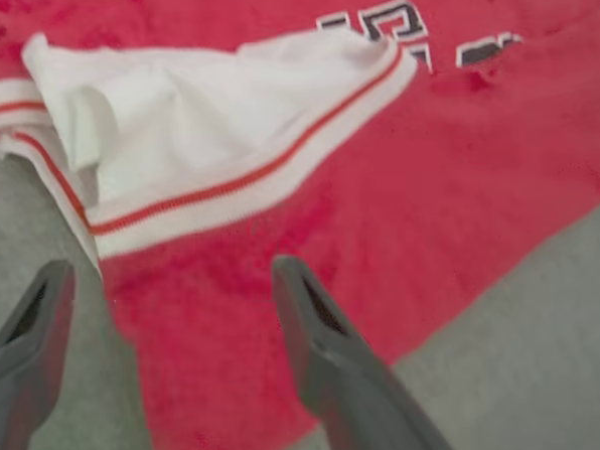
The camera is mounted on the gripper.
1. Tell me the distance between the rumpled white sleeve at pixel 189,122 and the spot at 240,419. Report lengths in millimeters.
~96 mm.
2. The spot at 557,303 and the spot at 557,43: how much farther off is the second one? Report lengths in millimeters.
~50 mm.
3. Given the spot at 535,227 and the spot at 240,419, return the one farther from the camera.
The spot at 535,227.
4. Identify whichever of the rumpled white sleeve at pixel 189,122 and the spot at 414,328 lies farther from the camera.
The spot at 414,328.
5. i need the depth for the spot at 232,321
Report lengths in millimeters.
~163 mm.
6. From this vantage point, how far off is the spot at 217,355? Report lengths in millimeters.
~158 mm.
